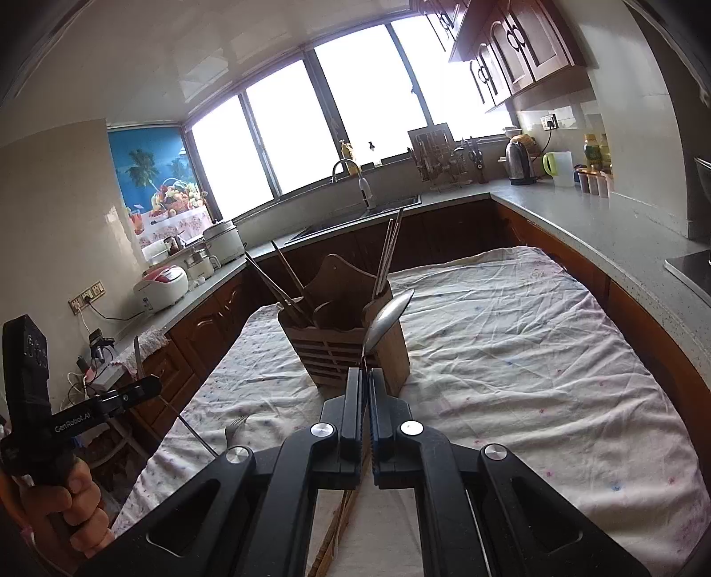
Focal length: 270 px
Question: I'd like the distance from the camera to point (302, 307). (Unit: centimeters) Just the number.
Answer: 39.2

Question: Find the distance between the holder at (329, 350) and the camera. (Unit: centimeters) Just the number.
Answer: 35.0

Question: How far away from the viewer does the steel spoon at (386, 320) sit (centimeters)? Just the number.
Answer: 12.5

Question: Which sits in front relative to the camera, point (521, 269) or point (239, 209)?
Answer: point (521, 269)

